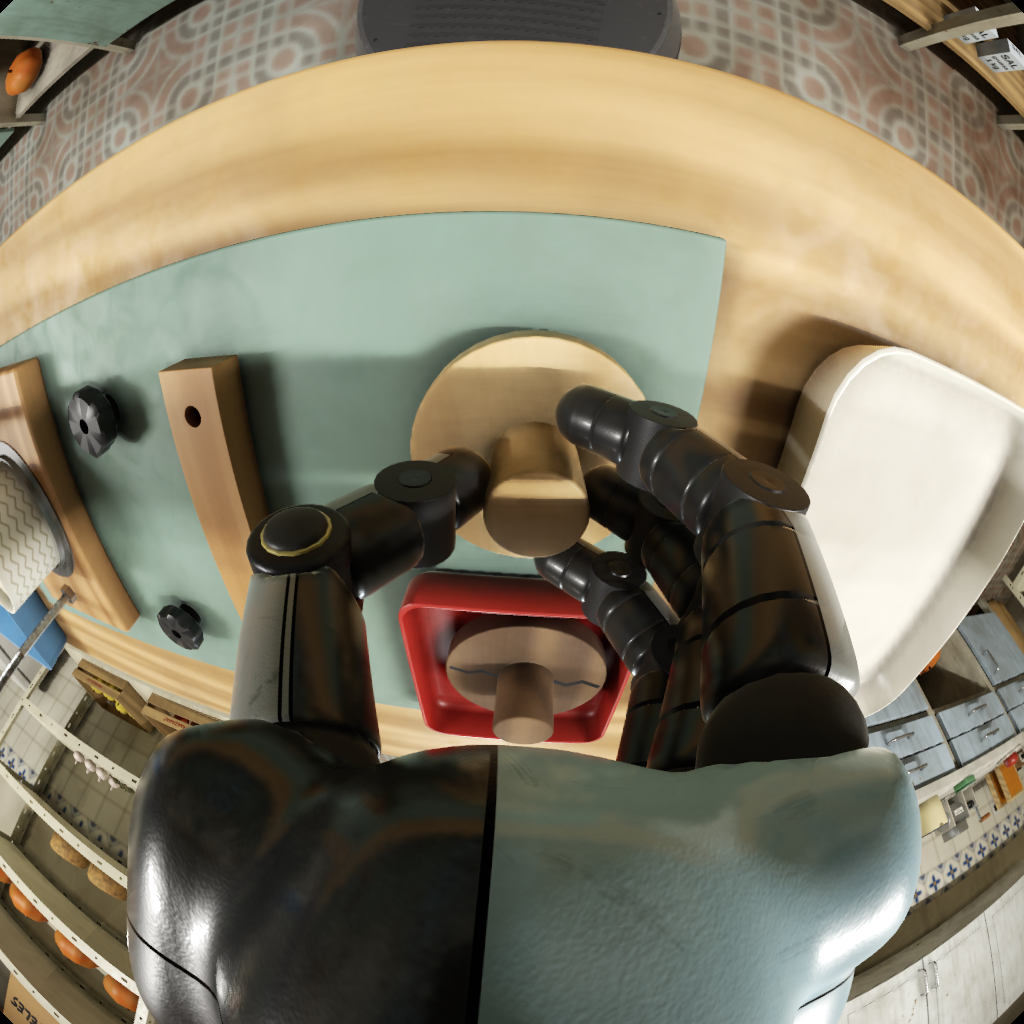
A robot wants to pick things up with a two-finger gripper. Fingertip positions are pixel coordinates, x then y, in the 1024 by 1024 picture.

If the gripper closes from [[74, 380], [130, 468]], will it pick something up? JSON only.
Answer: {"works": true}

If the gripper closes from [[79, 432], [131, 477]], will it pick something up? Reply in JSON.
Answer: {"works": false, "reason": "misses"}

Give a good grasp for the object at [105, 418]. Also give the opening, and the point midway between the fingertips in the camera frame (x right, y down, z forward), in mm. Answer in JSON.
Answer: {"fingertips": [[88, 368], [125, 457]], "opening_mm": 67, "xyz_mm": [-264, -64, 186]}

